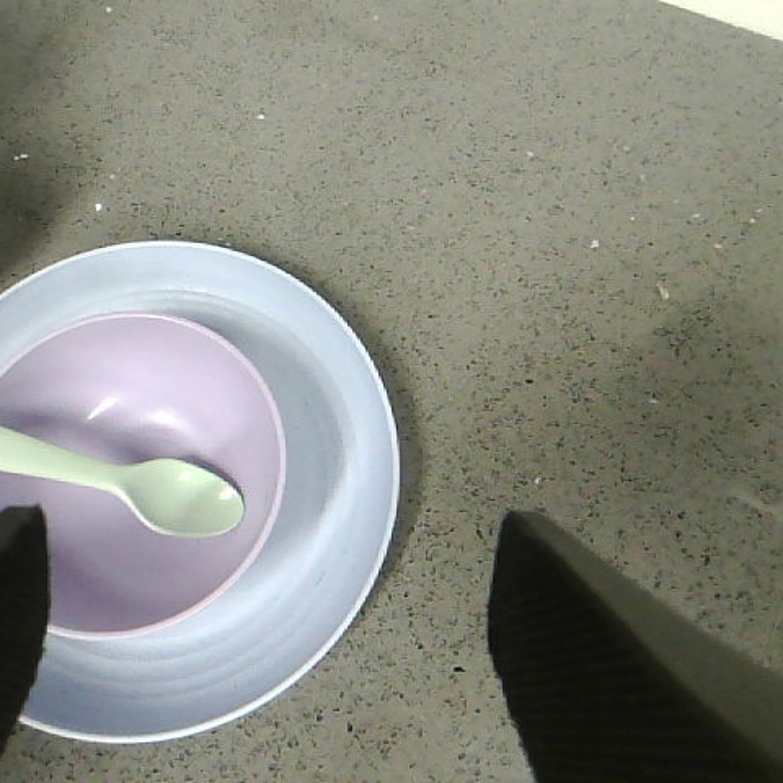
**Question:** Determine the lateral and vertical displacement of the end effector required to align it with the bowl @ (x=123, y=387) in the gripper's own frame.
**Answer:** The alignment correction needed for the bowl @ (x=123, y=387) in the gripper's frame is 69 mm left and 72 mm down.

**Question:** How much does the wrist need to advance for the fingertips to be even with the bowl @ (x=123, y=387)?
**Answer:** About 245 mm, forward only.

